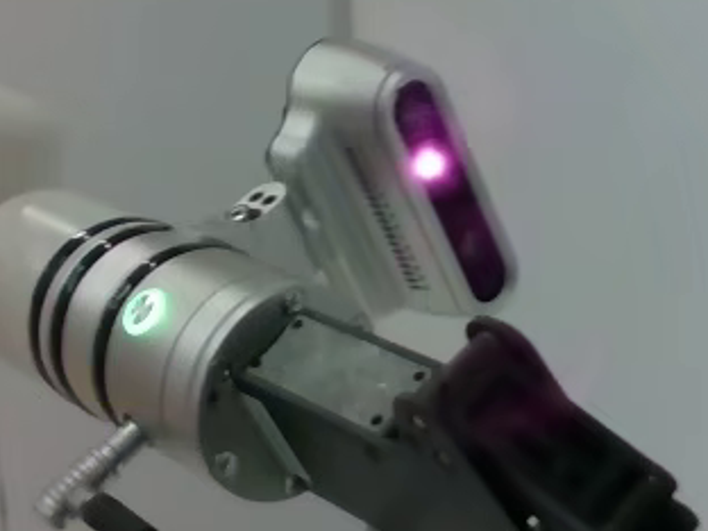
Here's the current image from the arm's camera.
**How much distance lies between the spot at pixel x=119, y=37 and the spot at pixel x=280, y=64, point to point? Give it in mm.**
156 millimeters

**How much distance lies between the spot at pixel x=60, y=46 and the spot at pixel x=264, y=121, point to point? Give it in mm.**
205 millimeters

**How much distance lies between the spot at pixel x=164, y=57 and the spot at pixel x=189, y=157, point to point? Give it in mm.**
100 millimeters

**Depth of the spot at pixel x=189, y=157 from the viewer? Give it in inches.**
54.6 inches

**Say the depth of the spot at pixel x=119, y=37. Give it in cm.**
137.1 centimeters

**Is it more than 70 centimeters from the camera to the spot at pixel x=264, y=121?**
Yep

